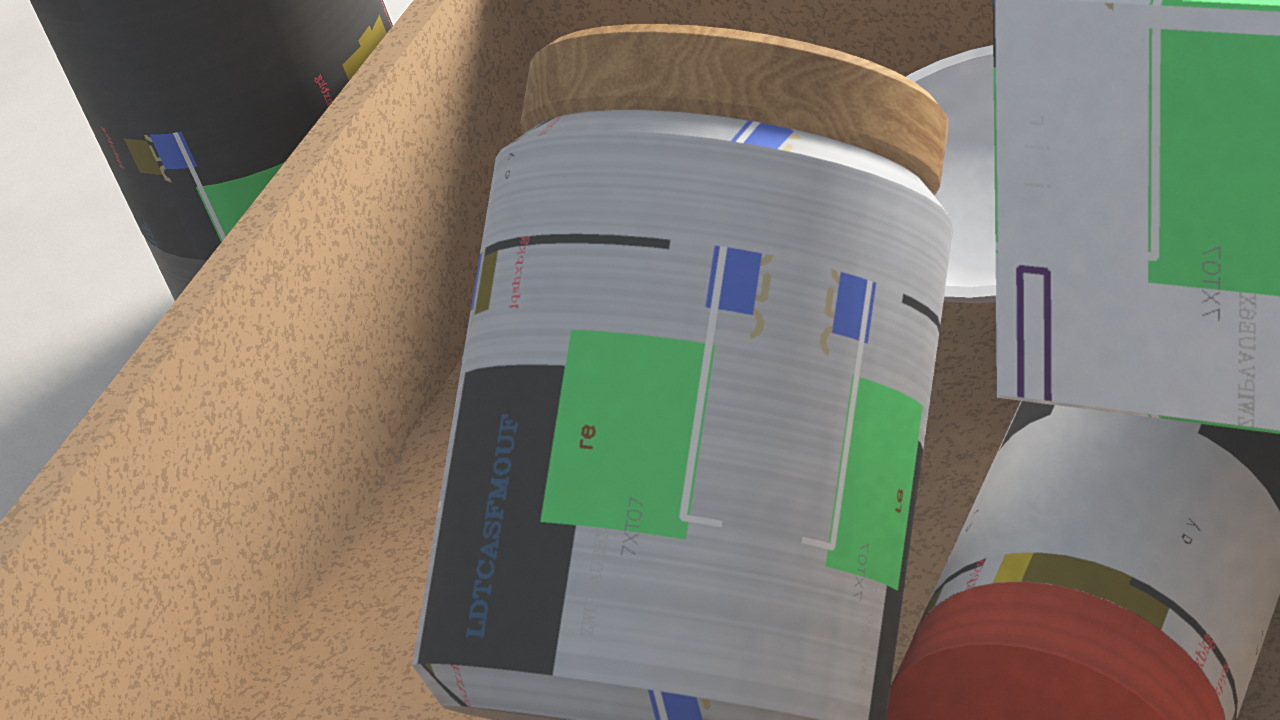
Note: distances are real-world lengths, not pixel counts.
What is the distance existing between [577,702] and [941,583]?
0.08m

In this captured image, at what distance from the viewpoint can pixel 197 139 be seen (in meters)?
0.66

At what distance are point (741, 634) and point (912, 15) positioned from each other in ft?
0.81

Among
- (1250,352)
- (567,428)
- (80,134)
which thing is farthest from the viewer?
(80,134)

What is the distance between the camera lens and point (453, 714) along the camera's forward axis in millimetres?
588

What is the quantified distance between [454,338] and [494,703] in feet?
0.75

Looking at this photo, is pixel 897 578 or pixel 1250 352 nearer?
pixel 1250 352

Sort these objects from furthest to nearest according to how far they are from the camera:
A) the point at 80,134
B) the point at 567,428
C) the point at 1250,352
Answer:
the point at 80,134 → the point at 567,428 → the point at 1250,352

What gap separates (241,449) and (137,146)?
0.311ft

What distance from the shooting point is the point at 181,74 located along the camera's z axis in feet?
2.14

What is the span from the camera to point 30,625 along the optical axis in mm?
555

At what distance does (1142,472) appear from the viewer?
50.1cm

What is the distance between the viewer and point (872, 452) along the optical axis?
0.47 meters

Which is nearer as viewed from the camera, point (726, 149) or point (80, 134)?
point (726, 149)

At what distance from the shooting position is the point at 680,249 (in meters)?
0.46

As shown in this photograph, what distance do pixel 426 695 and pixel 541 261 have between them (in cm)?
15.1

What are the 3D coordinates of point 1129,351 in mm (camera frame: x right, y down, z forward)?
(75, -1, 442)

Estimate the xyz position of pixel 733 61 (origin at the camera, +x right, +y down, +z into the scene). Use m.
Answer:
(0.015, -0.049, 0.471)

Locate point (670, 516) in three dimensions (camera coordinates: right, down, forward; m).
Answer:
(0.005, 0.025, 0.456)

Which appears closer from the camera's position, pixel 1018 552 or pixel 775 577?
pixel 775 577

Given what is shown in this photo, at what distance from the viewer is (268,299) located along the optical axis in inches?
24.41

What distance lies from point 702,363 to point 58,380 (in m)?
0.32

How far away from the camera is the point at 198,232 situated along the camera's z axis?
681mm
